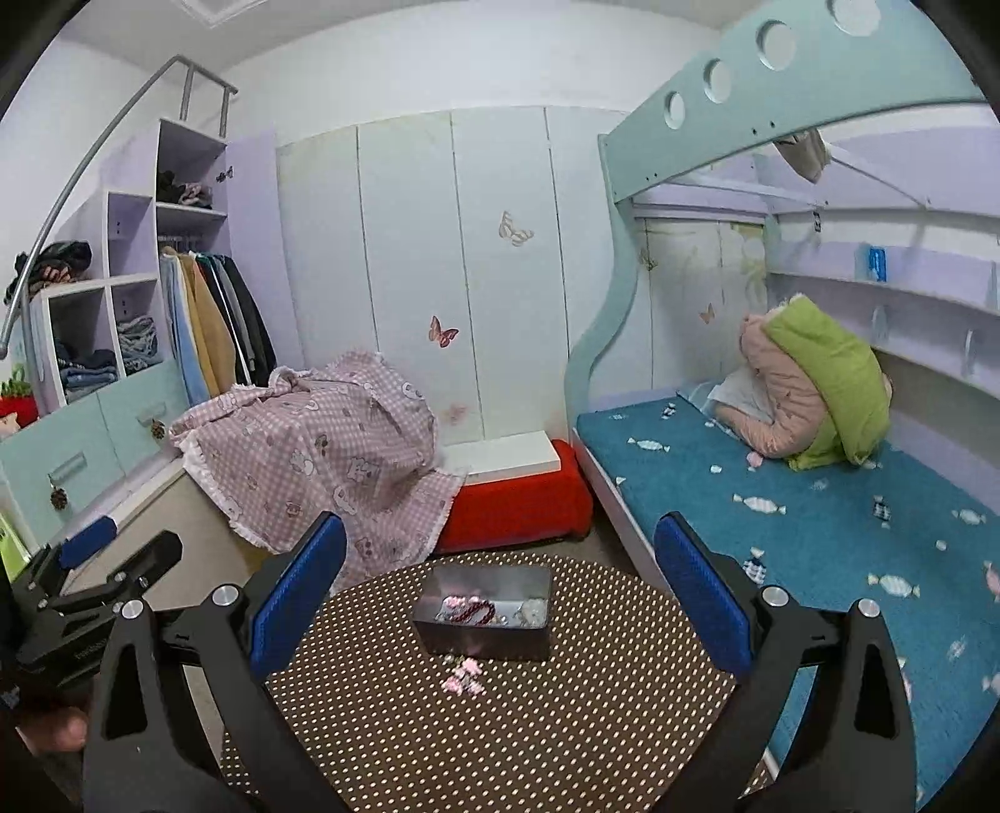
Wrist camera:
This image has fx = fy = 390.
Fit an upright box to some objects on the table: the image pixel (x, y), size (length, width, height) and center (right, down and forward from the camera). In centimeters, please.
gray metal box: [506, 586]; [14.9, 10.1, 5.8]; [-1.6, 23.8, 39.2] cm

